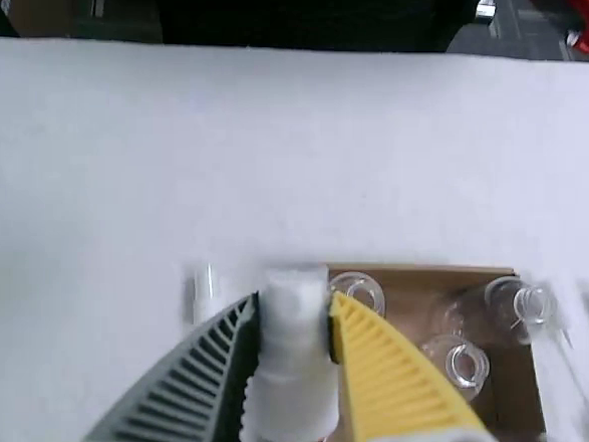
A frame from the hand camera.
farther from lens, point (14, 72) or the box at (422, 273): Point (14, 72).
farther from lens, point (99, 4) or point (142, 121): Point (99, 4).
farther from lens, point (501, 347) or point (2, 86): Point (2, 86).
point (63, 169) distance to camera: 36.9 centimeters.
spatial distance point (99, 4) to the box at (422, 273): 128.9 centimeters.
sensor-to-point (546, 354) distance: 35.5 centimeters.
